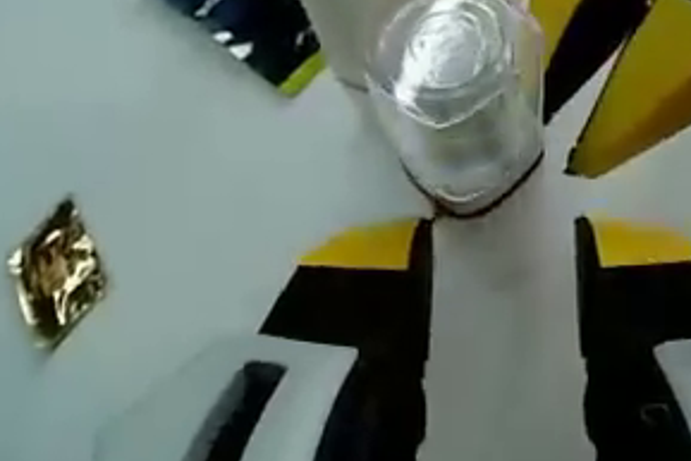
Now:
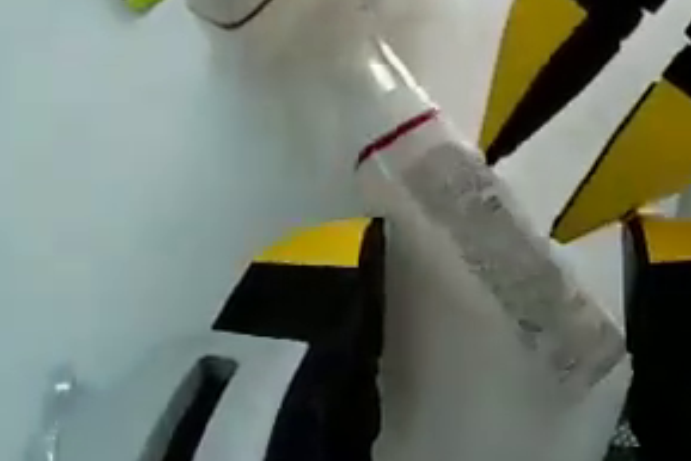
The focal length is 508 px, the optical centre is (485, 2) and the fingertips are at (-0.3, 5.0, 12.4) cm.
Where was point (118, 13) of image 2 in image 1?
[271, 100]
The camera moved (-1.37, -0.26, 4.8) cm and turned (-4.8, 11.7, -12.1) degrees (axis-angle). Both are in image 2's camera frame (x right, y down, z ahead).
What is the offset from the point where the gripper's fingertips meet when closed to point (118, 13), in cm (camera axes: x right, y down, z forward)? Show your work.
In image 1: (271, 100)
Lens distortion: too large to triangulate
Depth by eye: about 14.9 cm
Right of the camera: about -13.4 cm
Down from the camera: about 0.4 cm
From the fingertips = (right, down, depth) - fingertips = (-13.4, 0.4, 14.9) - (-0.3, 5.0, 12.4) = (-13.1, -4.6, 2.5) cm
Between the fingers? no
